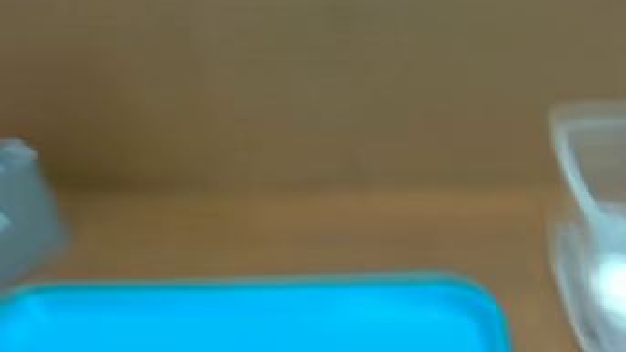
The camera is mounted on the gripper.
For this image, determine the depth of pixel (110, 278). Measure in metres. 0.554 m.
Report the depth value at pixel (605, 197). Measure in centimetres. 47.6 cm.
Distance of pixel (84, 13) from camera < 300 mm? No.
